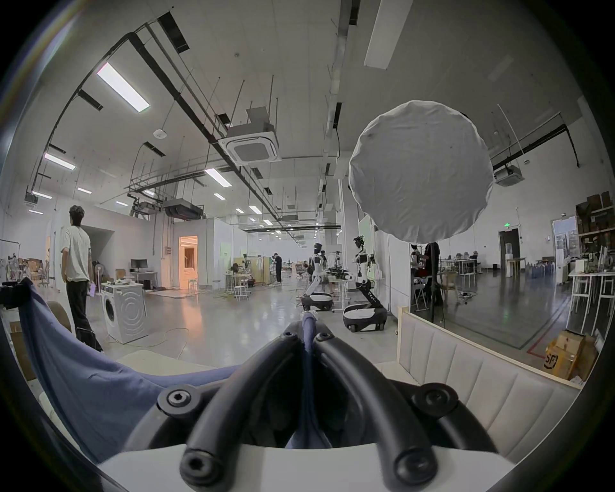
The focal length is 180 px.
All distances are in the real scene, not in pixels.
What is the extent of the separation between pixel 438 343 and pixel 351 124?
585.4cm

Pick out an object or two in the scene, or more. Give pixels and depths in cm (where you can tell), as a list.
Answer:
- shirt (99, 387)
- round white light diffuser (420, 171): 76.8 cm

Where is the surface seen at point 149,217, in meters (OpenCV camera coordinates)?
(-6.889, -1.257, 5.903)

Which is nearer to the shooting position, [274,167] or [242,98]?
[242,98]

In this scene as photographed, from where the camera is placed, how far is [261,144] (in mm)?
2938

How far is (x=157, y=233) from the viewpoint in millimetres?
6010

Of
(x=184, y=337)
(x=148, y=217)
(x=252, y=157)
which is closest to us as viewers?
(x=184, y=337)

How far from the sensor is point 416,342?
2.515 ft

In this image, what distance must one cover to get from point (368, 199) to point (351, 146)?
19.518 feet

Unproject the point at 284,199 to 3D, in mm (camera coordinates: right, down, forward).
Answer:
(-1122, -2241, 8482)

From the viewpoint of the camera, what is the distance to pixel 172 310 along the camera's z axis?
369.1 cm

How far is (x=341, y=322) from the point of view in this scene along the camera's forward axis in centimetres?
313.2

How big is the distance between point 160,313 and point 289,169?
6892 millimetres

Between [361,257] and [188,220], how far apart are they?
7.413 meters

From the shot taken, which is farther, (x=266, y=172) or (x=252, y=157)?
(x=266, y=172)

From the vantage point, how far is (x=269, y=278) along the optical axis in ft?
24.207

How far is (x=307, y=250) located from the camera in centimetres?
790.4

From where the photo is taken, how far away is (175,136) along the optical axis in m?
4.184
